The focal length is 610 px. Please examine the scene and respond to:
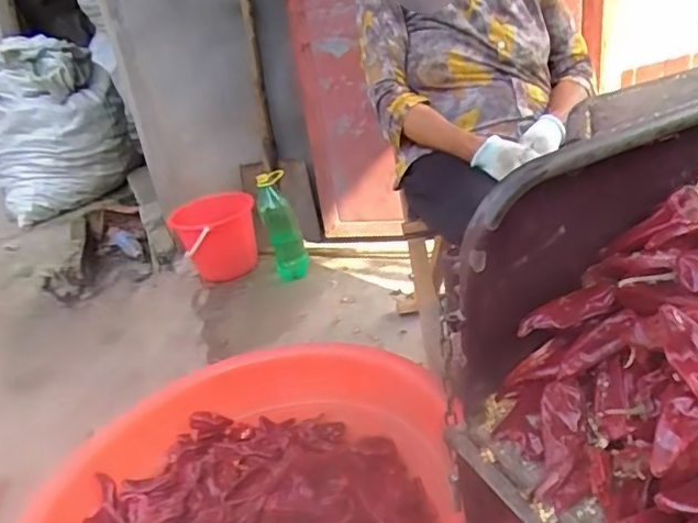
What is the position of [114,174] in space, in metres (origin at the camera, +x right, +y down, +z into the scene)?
(-0.871, -0.327, 2.366)

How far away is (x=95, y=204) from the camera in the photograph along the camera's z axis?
2.377 m

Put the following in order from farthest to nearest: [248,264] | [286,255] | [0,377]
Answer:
[248,264], [286,255], [0,377]

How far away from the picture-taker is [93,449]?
2.947 feet

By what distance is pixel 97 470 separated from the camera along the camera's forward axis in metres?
0.905

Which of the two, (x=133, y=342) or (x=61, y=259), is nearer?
(x=133, y=342)

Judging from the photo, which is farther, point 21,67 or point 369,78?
point 21,67

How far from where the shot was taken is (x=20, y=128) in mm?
2180

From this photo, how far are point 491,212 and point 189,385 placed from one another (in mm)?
729

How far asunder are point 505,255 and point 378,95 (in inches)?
26.13

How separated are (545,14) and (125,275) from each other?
1.552 meters

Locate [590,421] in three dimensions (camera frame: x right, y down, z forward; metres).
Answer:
(0.192, 0.127, 0.473)

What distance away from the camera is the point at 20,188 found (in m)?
2.231

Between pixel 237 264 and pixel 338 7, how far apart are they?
795 mm

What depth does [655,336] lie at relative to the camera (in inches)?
15.60

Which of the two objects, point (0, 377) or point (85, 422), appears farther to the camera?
point (0, 377)

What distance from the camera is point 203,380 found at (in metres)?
1.032

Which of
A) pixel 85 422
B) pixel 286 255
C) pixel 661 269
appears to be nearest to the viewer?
pixel 661 269

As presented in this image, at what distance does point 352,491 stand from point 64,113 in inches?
73.72

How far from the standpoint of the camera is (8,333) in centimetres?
172.8

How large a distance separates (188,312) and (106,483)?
28.83 inches

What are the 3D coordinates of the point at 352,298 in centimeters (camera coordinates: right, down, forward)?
(1.0, 9.8, 163.4)

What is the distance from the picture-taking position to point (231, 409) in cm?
104.2
